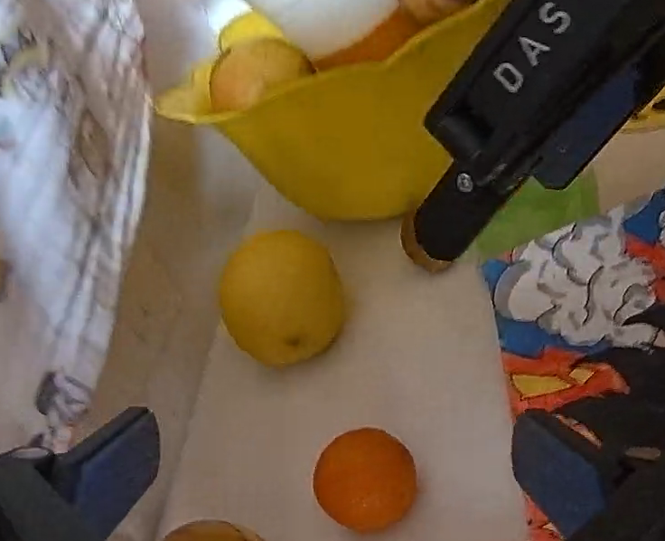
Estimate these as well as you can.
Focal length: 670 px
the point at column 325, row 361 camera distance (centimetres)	28
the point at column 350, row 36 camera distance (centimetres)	28
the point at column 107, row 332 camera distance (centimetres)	22
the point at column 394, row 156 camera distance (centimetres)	28
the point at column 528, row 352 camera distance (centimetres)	23
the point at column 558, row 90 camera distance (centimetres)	13
